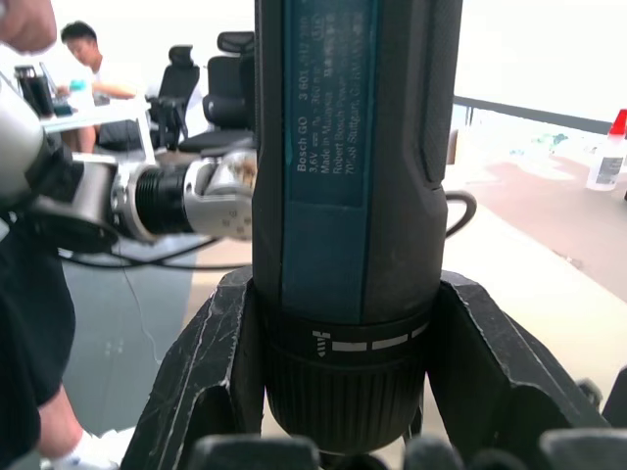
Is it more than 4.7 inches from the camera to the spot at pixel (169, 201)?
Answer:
yes
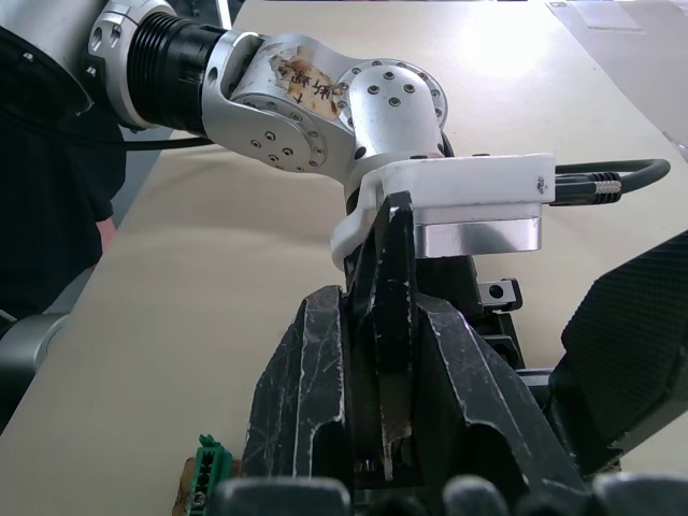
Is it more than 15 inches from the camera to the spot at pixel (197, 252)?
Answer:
no
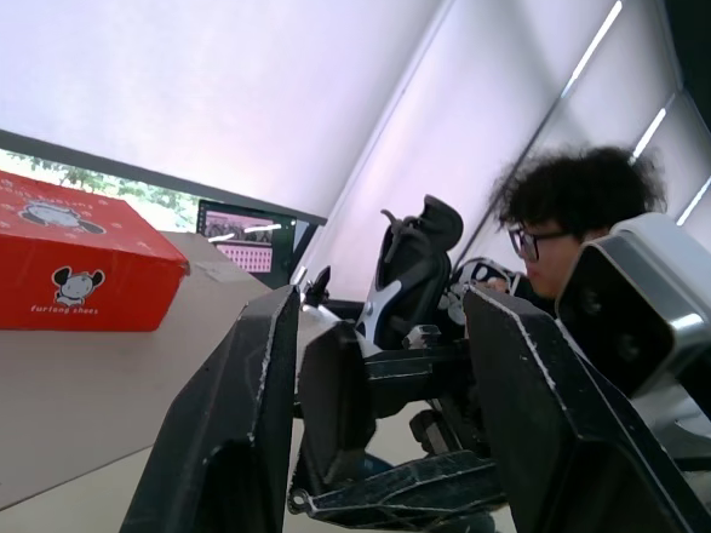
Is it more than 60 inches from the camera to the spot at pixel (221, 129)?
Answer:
no
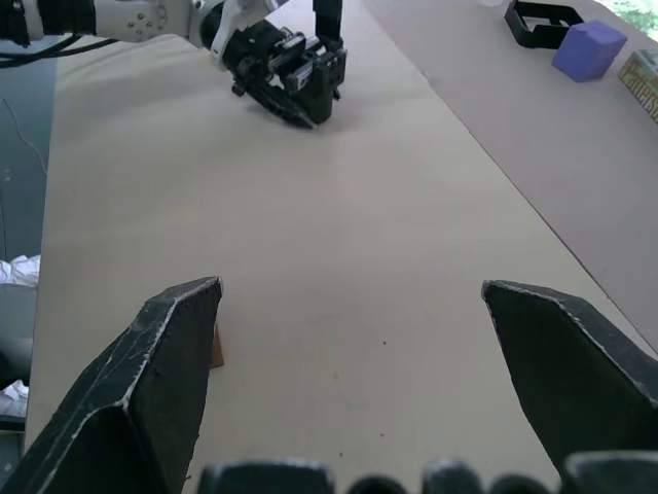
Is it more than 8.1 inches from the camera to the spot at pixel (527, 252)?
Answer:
yes
